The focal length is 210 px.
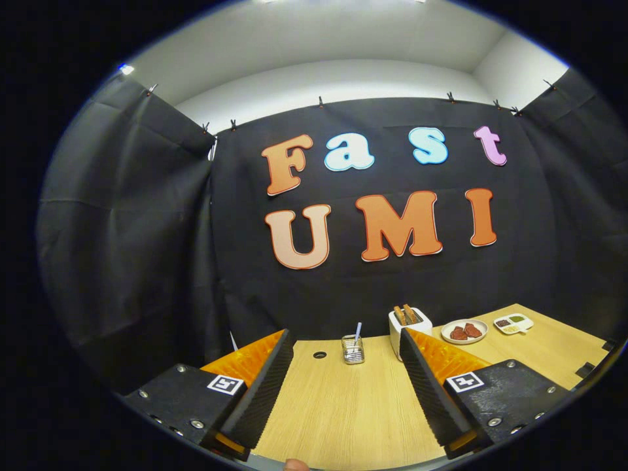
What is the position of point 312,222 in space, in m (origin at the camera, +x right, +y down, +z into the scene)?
(-0.008, -0.066, 0.920)

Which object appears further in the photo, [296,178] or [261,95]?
[261,95]

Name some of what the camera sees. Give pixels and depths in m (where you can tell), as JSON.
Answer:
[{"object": "small white dish", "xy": [513, 323], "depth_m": 0.510}, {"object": "white toaster", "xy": [409, 326]}, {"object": "small glass cup", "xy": [352, 350]}, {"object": "wooden table", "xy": [341, 412]}]

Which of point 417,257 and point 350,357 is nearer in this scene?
point 350,357

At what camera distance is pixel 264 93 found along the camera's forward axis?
1.196 metres

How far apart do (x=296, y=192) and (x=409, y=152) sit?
569 mm

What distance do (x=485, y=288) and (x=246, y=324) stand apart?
3.913 ft

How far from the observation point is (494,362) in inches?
14.39

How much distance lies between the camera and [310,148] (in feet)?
3.159

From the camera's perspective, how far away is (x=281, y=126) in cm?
102.0

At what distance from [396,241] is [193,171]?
1.079m

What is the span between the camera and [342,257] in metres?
0.884

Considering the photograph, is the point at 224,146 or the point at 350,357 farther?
the point at 224,146

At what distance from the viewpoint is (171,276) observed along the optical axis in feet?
2.464

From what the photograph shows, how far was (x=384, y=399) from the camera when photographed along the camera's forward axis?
15.64 inches

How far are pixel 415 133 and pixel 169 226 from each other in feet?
4.067

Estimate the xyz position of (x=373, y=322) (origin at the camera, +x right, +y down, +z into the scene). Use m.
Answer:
(0.248, 0.438, 0.838)

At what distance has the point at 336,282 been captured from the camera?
0.885m
